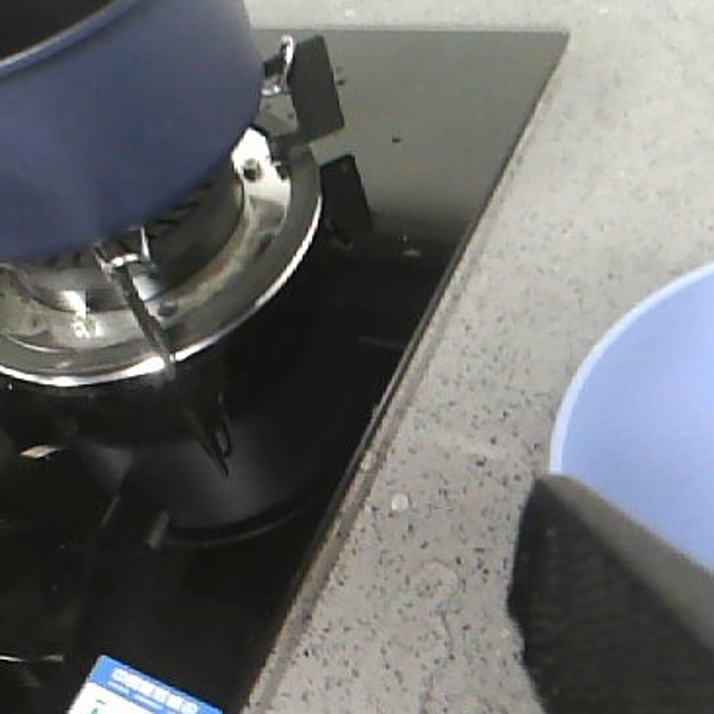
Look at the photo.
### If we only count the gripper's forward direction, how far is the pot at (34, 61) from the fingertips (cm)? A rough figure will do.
about 20 centimetres

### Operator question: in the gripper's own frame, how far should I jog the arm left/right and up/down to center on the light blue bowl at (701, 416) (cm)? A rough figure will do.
13 centimetres right and 5 centimetres down

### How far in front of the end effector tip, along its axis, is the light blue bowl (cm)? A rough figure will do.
about 14 centimetres

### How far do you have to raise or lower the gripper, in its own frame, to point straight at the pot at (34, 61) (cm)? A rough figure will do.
4 centimetres up

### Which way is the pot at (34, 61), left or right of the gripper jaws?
left

